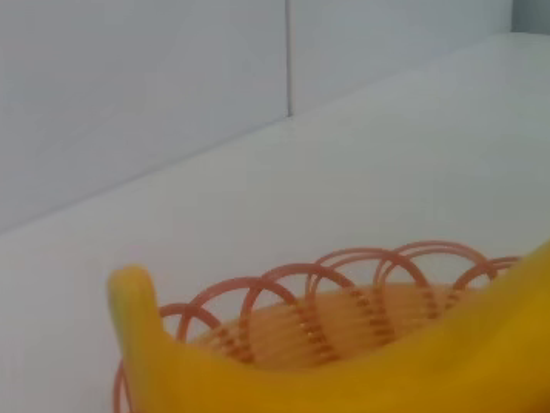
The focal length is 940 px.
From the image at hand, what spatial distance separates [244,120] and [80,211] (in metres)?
0.16

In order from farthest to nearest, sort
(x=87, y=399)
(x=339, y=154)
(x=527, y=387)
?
(x=339, y=154) > (x=87, y=399) > (x=527, y=387)

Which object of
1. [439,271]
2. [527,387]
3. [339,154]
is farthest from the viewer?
[339,154]

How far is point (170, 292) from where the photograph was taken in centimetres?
43.7

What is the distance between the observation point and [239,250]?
47.6 centimetres

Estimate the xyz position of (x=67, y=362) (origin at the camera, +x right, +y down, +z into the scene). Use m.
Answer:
(-0.084, 0.064, 0.382)

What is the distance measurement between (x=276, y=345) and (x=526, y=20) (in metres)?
0.69

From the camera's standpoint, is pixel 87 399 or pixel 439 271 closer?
pixel 87 399

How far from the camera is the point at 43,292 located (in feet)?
1.44

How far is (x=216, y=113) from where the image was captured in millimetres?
617

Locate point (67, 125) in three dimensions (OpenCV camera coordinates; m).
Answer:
(-0.116, -0.045, 0.518)

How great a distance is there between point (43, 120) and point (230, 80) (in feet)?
0.51

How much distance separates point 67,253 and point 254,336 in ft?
0.55

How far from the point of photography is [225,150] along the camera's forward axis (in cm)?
62.1

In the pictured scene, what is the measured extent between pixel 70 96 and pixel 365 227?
0.18m

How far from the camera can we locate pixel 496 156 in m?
0.59

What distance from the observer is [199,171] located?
0.58 metres

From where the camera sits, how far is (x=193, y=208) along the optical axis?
1.736 ft

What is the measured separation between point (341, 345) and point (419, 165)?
0.845 feet

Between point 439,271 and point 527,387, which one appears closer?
point 527,387

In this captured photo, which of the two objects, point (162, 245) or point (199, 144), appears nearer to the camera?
point (162, 245)

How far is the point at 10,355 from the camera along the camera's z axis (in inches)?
15.30

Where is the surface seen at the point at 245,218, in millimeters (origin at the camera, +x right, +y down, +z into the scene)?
(-16, 6, 514)
